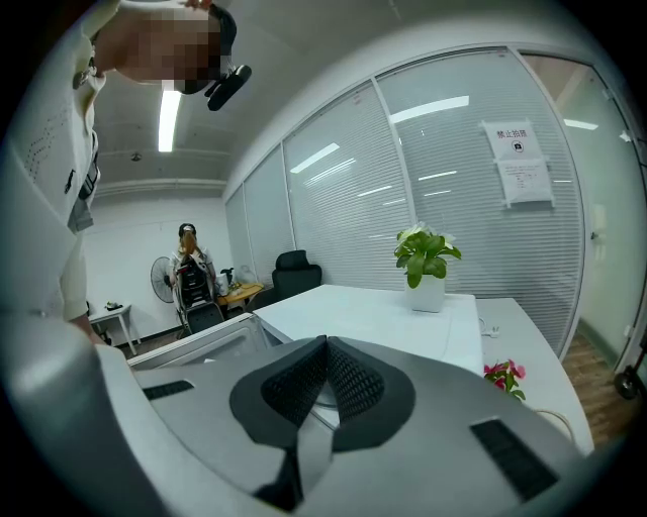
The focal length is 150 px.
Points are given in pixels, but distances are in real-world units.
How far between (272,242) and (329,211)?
0.977m

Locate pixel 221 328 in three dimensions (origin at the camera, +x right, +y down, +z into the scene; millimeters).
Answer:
(-241, 163, 295)

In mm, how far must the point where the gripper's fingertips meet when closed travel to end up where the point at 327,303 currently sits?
264

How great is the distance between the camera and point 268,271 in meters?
2.092

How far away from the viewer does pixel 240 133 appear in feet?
7.014

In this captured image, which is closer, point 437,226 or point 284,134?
point 437,226

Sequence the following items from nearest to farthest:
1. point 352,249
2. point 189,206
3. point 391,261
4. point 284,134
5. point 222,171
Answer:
1. point 391,261
2. point 352,249
3. point 284,134
4. point 189,206
5. point 222,171

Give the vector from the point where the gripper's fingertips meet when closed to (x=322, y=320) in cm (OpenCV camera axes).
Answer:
(0.1, 6.5, 17.1)

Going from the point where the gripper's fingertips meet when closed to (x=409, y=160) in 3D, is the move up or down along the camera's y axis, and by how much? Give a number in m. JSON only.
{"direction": "up", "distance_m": 0.668}

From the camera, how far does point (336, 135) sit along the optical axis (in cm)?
106.8

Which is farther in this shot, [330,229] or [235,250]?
[235,250]

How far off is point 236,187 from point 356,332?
122.70 inches

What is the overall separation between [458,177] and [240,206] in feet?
9.664

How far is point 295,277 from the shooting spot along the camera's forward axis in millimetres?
1396

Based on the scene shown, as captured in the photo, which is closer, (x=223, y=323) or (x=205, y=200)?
(x=223, y=323)

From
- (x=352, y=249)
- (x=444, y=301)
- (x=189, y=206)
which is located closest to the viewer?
(x=444, y=301)

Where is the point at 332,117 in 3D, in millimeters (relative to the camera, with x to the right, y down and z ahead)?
(53, -1237, 1052)

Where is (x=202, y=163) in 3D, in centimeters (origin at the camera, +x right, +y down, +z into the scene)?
(-285.1, -221.4, 260.3)

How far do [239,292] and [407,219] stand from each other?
78.68 inches

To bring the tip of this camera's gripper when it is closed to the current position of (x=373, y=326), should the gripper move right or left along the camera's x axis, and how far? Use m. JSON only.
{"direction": "right", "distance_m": 0.084}

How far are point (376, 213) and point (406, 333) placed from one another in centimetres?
93.8

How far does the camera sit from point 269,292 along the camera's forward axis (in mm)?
1558

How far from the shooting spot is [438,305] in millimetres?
209

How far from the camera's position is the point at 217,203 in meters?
2.974

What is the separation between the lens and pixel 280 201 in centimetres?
164.8

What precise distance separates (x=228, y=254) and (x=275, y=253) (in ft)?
6.453

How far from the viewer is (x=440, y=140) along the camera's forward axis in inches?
25.06
